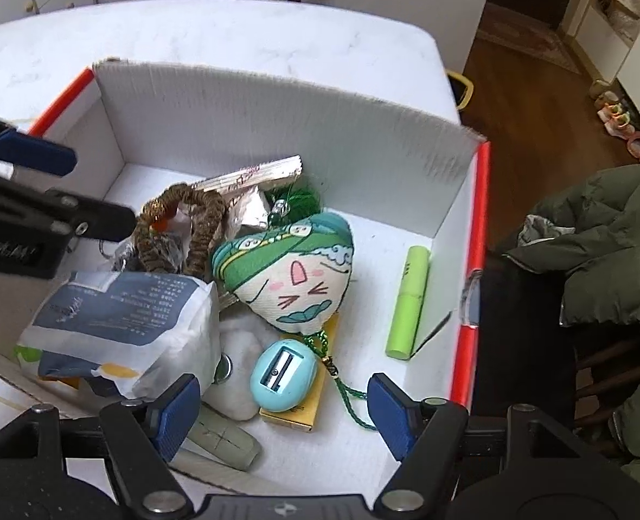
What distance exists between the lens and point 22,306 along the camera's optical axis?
219 mm

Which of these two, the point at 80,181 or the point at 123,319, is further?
the point at 80,181

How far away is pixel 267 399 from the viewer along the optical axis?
193 mm

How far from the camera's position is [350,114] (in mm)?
235

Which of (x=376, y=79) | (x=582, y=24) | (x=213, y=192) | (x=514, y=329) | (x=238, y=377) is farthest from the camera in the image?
(x=582, y=24)

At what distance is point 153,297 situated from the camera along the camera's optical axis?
19.1cm

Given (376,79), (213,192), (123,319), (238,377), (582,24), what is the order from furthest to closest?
(582,24) > (376,79) > (213,192) > (238,377) > (123,319)

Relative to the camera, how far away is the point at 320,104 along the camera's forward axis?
235 mm

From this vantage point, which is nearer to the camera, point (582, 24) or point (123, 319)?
point (123, 319)

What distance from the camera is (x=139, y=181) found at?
309 millimetres

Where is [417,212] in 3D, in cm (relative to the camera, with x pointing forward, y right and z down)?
(28.3, 7.0, -3.5)

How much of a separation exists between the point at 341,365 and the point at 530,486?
0.635 ft

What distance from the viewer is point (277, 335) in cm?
23.3

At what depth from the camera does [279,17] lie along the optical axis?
1.598ft

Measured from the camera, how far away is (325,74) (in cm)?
40.9

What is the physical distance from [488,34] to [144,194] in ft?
8.17

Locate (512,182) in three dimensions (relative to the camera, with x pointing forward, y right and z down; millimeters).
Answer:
(1345, 706, -294)

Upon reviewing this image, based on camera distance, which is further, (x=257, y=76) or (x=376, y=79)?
(x=376, y=79)

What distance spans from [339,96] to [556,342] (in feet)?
1.92

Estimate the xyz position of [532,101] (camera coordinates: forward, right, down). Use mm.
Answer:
(1664, 1034, -785)

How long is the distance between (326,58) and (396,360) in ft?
1.15

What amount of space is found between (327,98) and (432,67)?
283mm

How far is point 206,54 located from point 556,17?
119.31 inches
